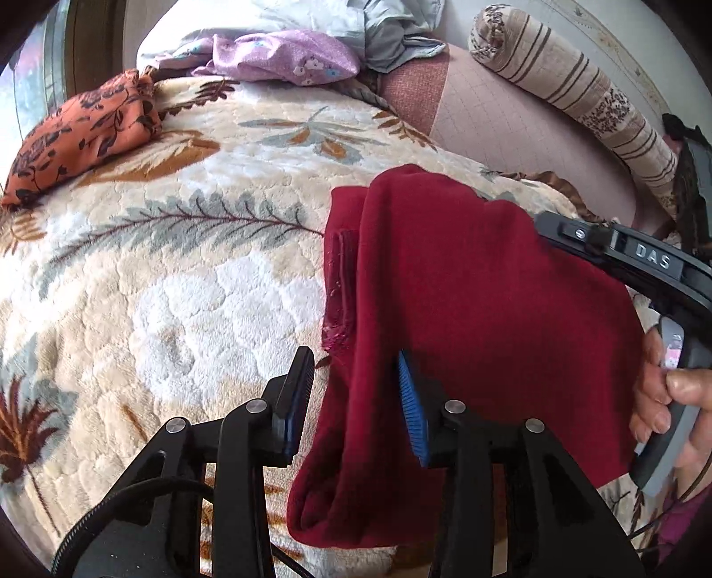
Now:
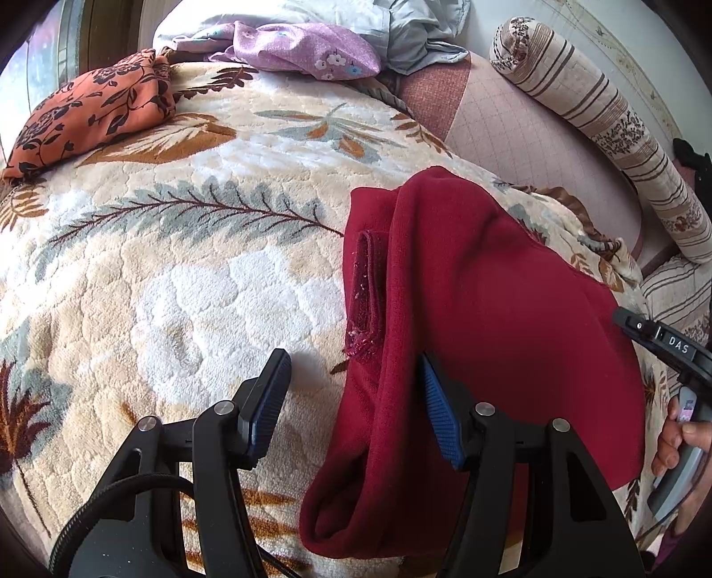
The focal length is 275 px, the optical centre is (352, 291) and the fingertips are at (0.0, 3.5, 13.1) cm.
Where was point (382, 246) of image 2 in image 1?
[355, 244]
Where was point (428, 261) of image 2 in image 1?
[399, 255]
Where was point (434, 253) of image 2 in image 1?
[405, 248]
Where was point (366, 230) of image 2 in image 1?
[340, 229]
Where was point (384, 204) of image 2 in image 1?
[359, 202]
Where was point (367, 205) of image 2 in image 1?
[344, 204]
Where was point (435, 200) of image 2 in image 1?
[404, 195]
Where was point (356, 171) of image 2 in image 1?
[337, 172]
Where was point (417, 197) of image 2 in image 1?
[385, 194]
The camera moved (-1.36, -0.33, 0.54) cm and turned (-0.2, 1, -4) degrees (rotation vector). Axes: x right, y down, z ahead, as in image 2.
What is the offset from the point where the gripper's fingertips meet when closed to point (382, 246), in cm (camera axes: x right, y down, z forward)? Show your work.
In image 1: (355, 244)
Lens distortion: small
With the camera's turn undone = (355, 244) rotated by (0.2, -1, 4) degrees = (354, 243)
Parallax in x = 354 - 382 = -28 px
Pixels from centre = 354 - 352 = 2 px
Depth = (focal length * move right - pixels from centre * move ahead) / parallax = (275 * (-1.36) - 2 * 0.54) / (-28) = (-374 - 1.08) / (-28) = -375.08 / (-28) = 13.4 cm
Right of the camera = (x - centre x) * depth / focal length = (382 - 352) * 13.4 / 275 = 1.5 cm
Down from the camera = (y - centre y) * depth / focal length = (246 - 291) * 13.4 / 275 = -2.2 cm
Offset = (right, down, depth) - fingertips = (1.5, -2.2, 13.4) - (0.0, 3.5, 13.1) = (1.5, -5.7, 0.3) cm
Would closing now pinch that exact spot? no
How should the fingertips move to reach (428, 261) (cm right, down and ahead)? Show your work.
In image 1: (399, 255)
Lens distortion: small
With the camera's turn undone = (399, 255) rotated by (0.2, -1, 4) degrees = (397, 257)
Parallax in x = 397 - 428 = -31 px
Pixels from centre = 397 - 352 = 45 px
Depth = (focal length * move right - pixels from centre * move ahead) / parallax = (275 * (-1.36) - 45 * 0.54) / (-31) = (-374 - 24.3) / (-31) = -398.3 / (-31) = 12.8 cm
Right of the camera = (x - centre x) * depth / focal length = (428 - 352) * 12.8 / 275 = 3.5 cm
Down from the camera = (y - centre y) * depth / focal length = (261 - 291) * 12.8 / 275 = -1.4 cm
Offset = (right, down, depth) - fingertips = (3.5, -1.4, 12.8) - (0.0, 3.5, 13.1) = (3.5, -4.9, -0.3) cm
Would closing now pinch that exact spot? no
